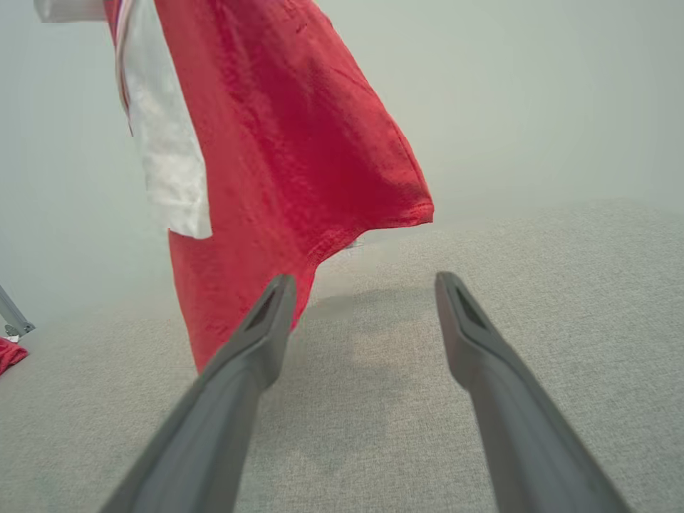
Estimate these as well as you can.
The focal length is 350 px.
How much more depth does the spot at pixel 16,88 have than the spot at pixel 635,383? Give it in cm. ~53.9 centimeters.
If I'm looking through this camera, how far away is the spot at pixel 629,484? Give it in cm. ~17.8 centimeters.
When you look at this picture and think about how far things are from the camera, which would you say is nearer, the spot at pixel 527,248 or the spot at pixel 57,192? The spot at pixel 527,248.
dist the spot at pixel 57,192 to the spot at pixel 635,383? Give it in cm. ~111.9 centimeters.
What is the distance between the camera and the spot at pixel 390,460? Give it in cm. ~22.5 centimeters.
Distance of the spot at pixel 42,116 from the lens? Give it in cm. ~78.2 centimeters.
How far is the spot at pixel 629,484 located from the spot at pixel 42,116? Give it in cm. ~111.4 centimeters.
